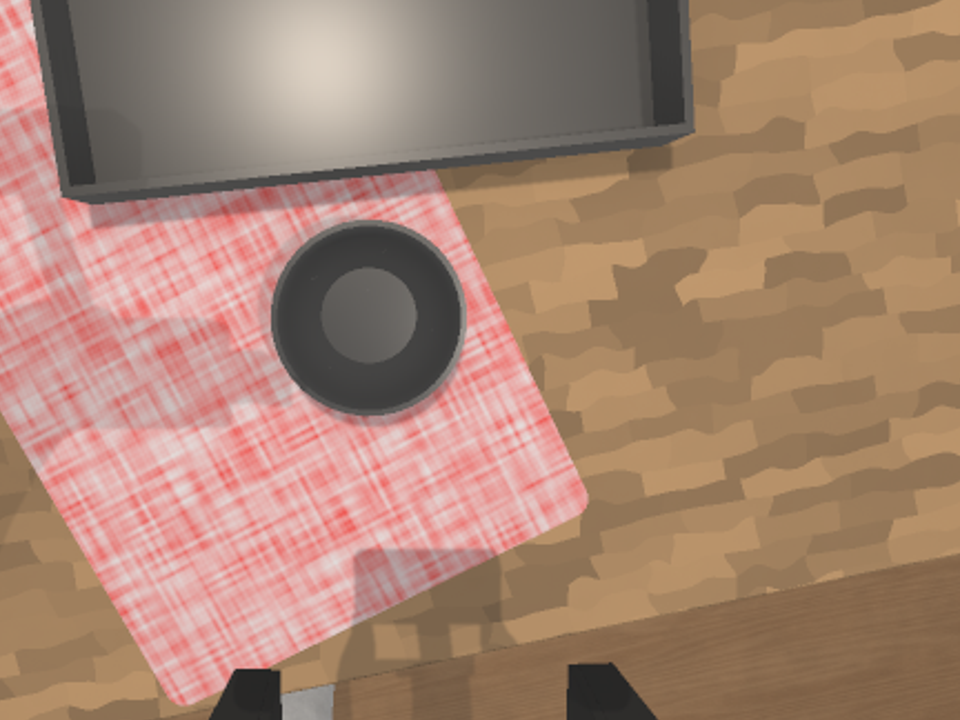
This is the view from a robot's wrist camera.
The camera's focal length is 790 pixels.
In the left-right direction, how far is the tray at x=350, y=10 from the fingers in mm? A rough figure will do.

Left 19 millimeters.

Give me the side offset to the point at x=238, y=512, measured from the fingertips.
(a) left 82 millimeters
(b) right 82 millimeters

(a)

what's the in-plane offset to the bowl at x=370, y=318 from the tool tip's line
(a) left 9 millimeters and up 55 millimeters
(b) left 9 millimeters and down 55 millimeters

(a)

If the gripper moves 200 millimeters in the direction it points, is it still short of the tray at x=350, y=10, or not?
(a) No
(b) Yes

(b)

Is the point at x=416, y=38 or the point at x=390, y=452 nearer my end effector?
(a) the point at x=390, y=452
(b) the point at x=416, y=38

(a)

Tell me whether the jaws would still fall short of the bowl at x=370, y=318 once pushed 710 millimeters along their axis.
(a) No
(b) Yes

(a)

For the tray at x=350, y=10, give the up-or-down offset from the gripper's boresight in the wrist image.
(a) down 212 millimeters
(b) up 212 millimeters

(b)

